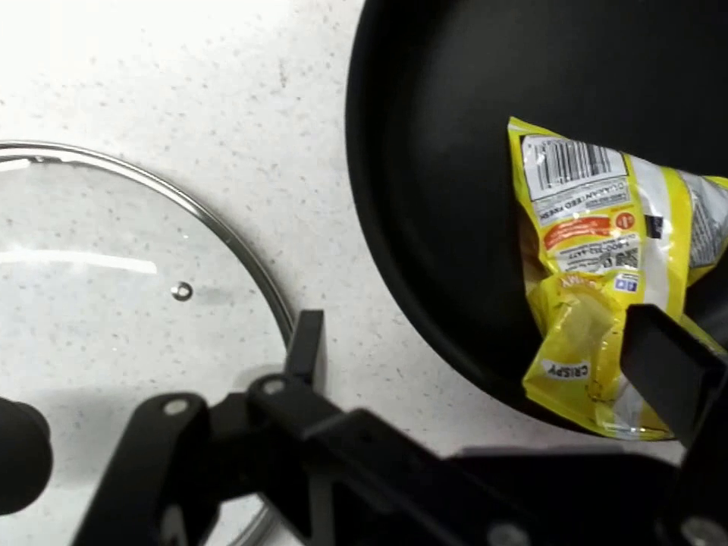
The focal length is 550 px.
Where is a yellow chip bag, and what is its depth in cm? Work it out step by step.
Pixel: (629, 230)
Endpoints: (559, 415), (633, 156)
Size in pixels = √((633 − 559)² + (415 − 156)²) = 269 px
True size ≈ 12.0 cm
Distance = focal length × true size / size in pixels = 550 × 12.0 / 269 = 24.5 cm
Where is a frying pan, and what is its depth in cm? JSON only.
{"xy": [697, 84], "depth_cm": 28.1}
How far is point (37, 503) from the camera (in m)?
0.322
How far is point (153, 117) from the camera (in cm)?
28.4
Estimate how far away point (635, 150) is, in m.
0.286
